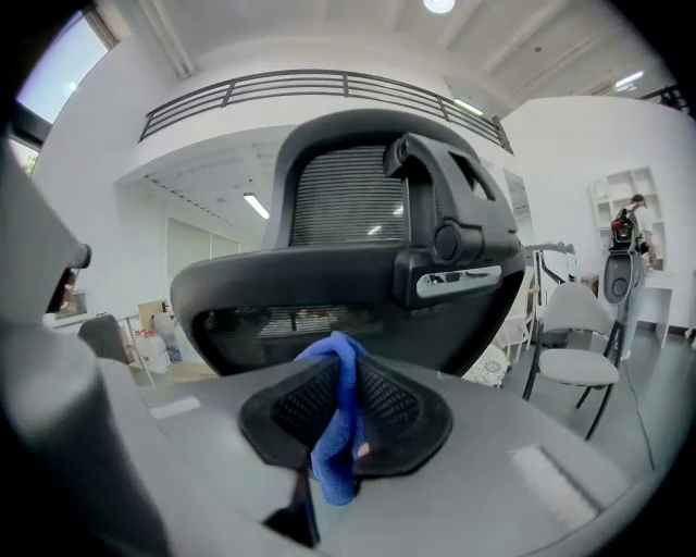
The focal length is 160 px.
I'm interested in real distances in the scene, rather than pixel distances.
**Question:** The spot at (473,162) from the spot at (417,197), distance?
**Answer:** I'd say 6.2 cm.

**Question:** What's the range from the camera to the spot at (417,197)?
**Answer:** Around 14.9 cm.

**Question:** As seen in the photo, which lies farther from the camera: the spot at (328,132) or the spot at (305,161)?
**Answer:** It would be the spot at (305,161).

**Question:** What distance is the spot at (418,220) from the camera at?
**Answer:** Looks like 15.5 cm.

